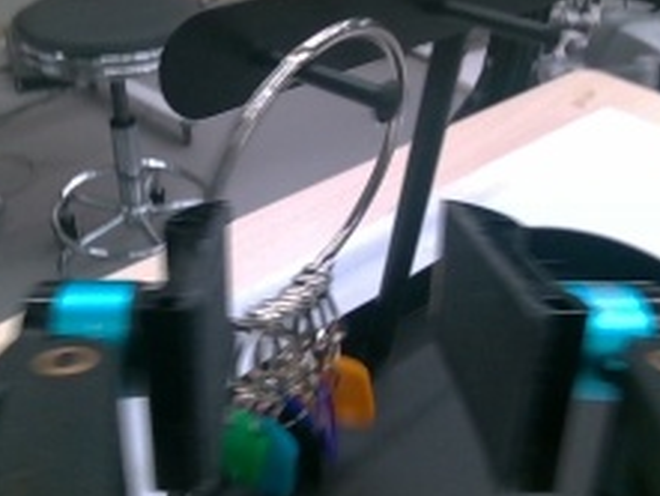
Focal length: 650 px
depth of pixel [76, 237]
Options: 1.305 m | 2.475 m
1.305 m
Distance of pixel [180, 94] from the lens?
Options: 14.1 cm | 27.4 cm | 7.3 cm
14.1 cm
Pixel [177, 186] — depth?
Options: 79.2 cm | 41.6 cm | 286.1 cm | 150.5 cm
150.5 cm
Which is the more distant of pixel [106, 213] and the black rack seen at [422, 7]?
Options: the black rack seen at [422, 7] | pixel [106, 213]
pixel [106, 213]
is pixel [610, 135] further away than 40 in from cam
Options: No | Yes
No
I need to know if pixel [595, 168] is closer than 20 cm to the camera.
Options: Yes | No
No
